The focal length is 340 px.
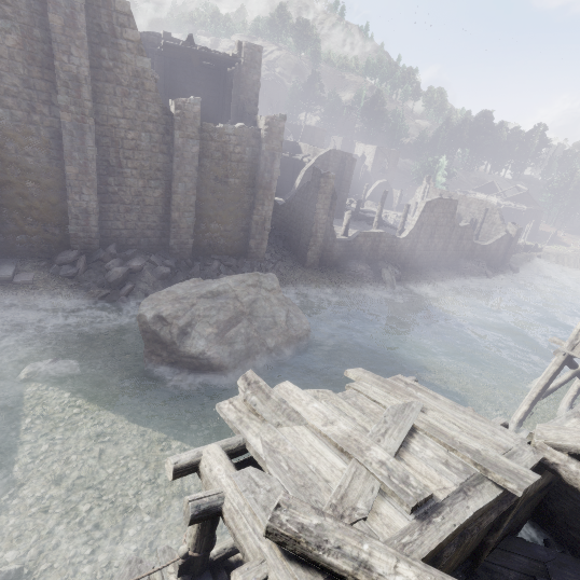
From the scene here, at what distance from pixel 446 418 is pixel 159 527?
771 centimetres

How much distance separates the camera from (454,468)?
15.5 ft

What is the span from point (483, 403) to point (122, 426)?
52.8 feet

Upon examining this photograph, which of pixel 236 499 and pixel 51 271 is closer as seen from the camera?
pixel 236 499

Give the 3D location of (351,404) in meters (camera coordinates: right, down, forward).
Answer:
(1.13, 2.08, 6.19)

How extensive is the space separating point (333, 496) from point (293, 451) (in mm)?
935

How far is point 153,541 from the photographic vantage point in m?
8.43

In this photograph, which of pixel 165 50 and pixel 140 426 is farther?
pixel 165 50

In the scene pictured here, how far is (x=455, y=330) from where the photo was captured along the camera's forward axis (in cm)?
2463

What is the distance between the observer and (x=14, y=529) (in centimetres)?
822

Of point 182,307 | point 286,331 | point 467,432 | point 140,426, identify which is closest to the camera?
point 467,432

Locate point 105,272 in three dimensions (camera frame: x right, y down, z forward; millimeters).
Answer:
(-9809, -942, 18710)

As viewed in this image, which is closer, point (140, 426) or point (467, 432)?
point (467, 432)

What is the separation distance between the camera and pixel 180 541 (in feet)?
27.9

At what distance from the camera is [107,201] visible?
62.1 ft

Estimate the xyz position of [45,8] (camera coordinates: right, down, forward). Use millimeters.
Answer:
(-10168, -11766, 14970)

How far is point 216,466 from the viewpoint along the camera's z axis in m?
4.53

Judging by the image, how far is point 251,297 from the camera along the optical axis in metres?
16.3

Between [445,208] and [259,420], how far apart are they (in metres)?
32.6

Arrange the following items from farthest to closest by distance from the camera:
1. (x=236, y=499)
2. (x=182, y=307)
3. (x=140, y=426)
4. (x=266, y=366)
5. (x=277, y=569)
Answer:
(x=266, y=366) > (x=182, y=307) > (x=140, y=426) > (x=236, y=499) > (x=277, y=569)

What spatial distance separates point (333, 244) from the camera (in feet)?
90.7

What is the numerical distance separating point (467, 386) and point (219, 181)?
18268 mm

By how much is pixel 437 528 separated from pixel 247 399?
10.3ft
